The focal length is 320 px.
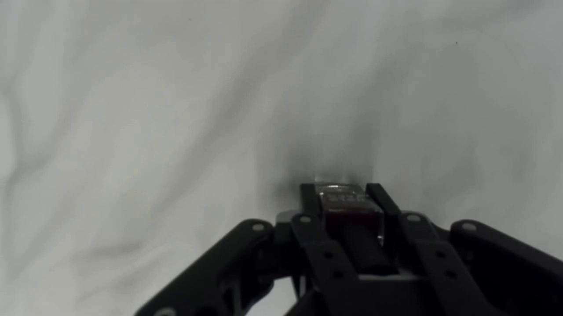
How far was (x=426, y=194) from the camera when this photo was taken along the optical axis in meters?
0.18

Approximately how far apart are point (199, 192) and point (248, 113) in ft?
0.18

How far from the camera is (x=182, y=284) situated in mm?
90

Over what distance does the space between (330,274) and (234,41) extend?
0.421ft

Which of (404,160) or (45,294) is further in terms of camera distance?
(45,294)

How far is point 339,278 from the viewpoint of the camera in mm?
86

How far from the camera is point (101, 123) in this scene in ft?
0.58

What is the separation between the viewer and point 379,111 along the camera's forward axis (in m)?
0.17

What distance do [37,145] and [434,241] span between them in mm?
206

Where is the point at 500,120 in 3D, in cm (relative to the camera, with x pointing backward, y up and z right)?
(-17.1, 2.1, 11.5)

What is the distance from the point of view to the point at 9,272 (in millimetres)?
198

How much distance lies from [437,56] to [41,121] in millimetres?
216

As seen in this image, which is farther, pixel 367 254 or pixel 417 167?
pixel 417 167

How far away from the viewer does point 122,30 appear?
0.17 m

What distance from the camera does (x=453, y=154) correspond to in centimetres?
17.6

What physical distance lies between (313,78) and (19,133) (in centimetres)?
16.6

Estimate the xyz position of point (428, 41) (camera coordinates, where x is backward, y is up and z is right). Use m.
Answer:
(-0.164, 0.061, 0.074)

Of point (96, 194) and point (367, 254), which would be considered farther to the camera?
point (96, 194)

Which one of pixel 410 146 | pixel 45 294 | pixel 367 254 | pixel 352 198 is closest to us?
pixel 367 254

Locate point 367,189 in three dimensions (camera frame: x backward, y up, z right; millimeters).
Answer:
(-166, -16, 43)

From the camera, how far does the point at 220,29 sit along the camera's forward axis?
0.546 ft

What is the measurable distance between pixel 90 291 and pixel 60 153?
0.09m

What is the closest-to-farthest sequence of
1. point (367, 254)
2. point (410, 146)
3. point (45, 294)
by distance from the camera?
point (367, 254) < point (410, 146) < point (45, 294)
